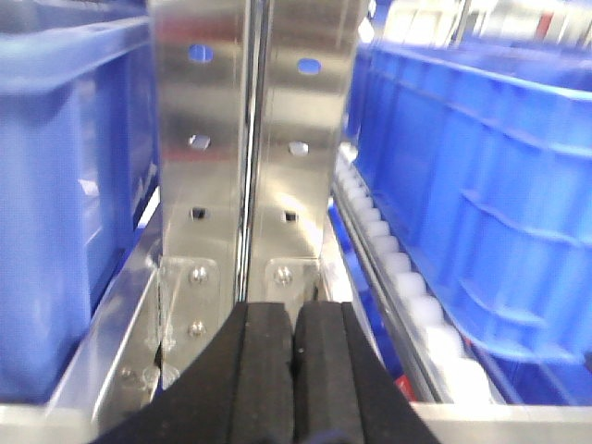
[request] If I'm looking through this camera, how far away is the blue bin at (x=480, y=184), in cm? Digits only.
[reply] 29.6
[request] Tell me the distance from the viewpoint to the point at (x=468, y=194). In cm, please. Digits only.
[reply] 30.6
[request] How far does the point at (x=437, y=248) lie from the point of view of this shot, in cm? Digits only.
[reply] 35.1
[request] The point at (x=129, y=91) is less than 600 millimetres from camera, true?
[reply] yes
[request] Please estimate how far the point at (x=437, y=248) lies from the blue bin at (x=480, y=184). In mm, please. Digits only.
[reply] 73
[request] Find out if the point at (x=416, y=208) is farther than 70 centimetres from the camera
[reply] no
